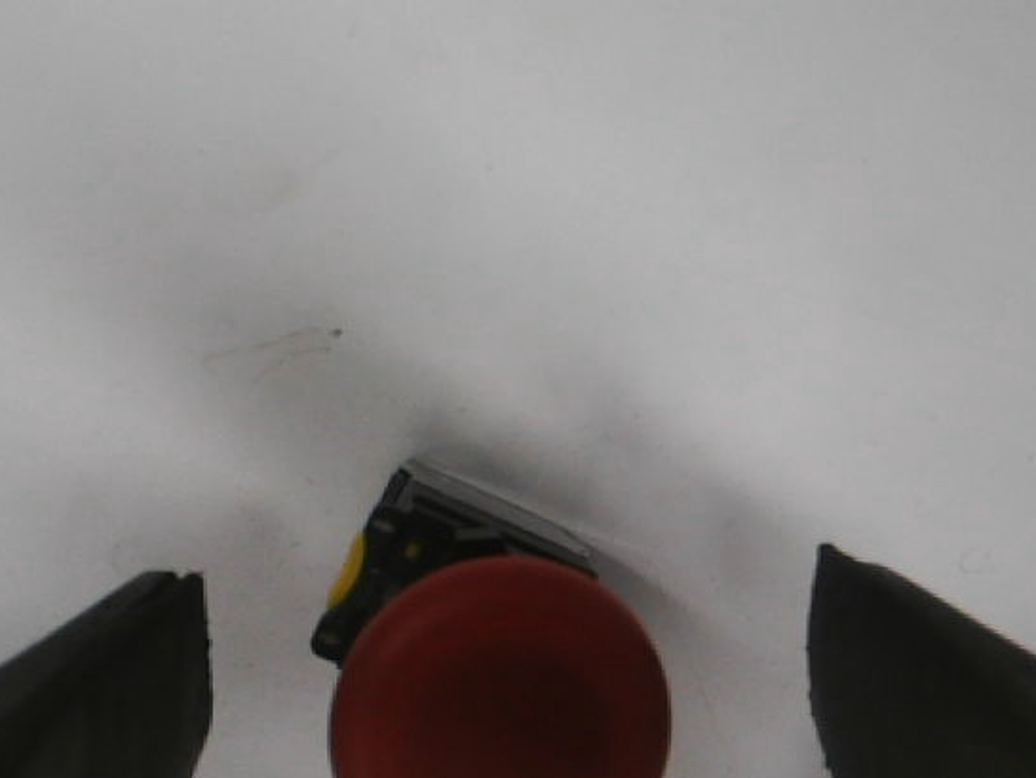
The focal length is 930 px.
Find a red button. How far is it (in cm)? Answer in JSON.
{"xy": [500, 708], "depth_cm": 10.2}
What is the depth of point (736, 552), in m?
0.185
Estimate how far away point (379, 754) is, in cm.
10.1
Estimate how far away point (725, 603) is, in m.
0.186
